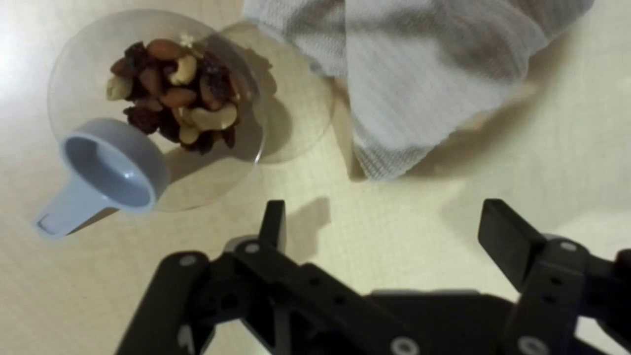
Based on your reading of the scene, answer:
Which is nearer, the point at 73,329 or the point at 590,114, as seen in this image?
the point at 73,329

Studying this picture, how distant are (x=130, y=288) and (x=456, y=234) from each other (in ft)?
0.827

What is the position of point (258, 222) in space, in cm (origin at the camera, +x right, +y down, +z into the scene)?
(-4.2, 3.2, 25.9)

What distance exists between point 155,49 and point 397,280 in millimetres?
243

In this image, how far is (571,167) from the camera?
0.295m

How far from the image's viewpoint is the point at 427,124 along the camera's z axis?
218mm

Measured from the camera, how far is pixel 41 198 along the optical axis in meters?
0.225

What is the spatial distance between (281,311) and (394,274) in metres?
0.221

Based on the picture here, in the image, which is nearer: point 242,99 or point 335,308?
point 335,308

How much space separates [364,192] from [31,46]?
21.9 centimetres

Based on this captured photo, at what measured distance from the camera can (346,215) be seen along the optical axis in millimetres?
271

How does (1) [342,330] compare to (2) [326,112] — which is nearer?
(1) [342,330]

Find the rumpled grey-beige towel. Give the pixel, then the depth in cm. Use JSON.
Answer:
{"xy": [419, 83], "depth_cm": 21.3}

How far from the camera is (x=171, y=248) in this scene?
253 millimetres

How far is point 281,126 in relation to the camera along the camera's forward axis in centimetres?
23.9

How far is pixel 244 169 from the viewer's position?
24.4 cm

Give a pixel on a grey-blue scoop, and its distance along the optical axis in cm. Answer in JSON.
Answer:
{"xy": [110, 165], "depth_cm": 14.2}

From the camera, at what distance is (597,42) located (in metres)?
0.260

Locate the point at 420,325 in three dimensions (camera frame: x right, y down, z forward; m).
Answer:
(0.024, 0.034, 0.084)
